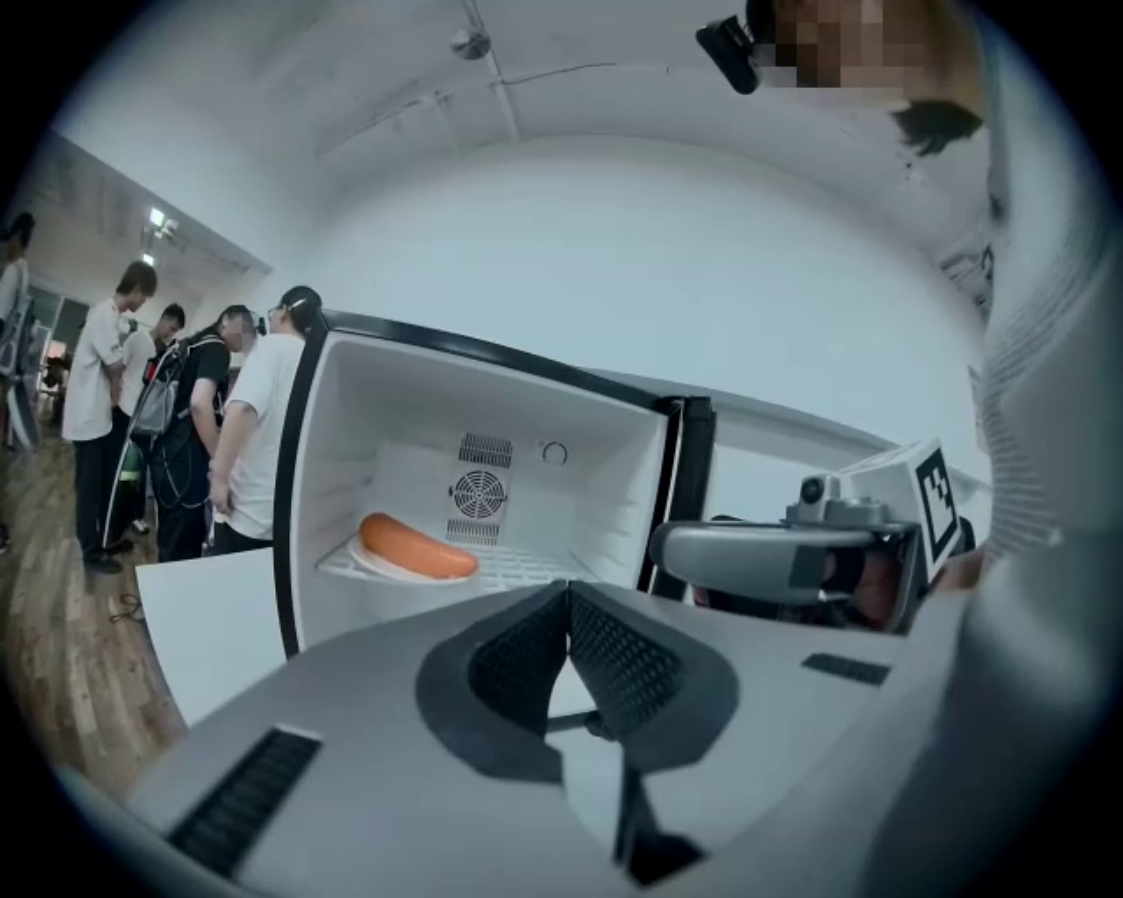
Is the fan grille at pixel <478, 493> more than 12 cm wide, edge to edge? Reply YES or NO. NO
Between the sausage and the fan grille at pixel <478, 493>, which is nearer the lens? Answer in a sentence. The closer one is the sausage.
